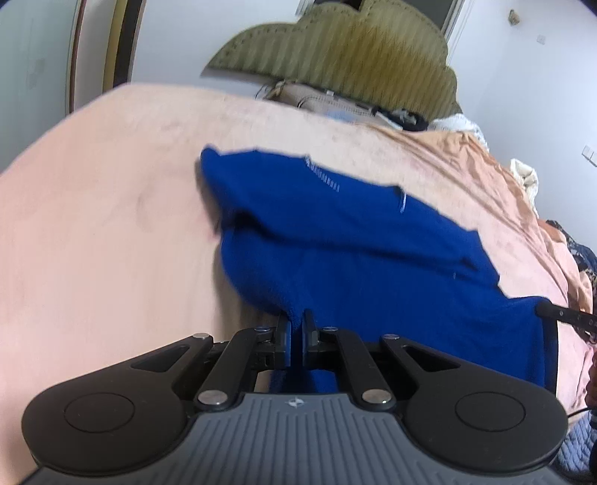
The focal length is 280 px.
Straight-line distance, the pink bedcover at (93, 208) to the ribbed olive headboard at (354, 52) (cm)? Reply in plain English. Straight-line distance, the pink bedcover at (93, 208) to the ribbed olive headboard at (354, 52): 165 cm.
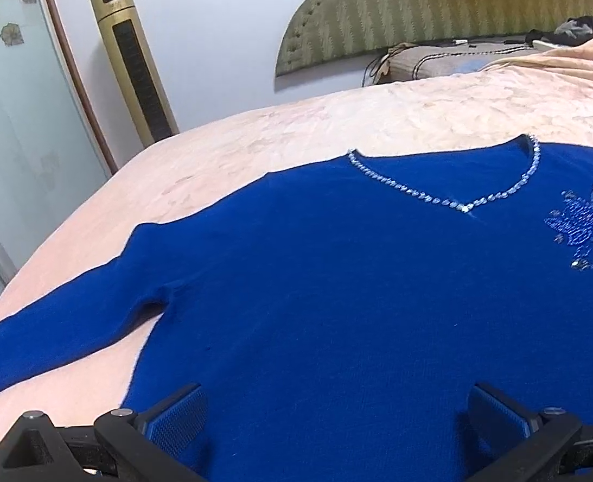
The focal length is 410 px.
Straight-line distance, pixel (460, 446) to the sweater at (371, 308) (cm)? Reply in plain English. Straight-line distance, pixel (460, 446) to the sweater at (371, 308): 10 cm.
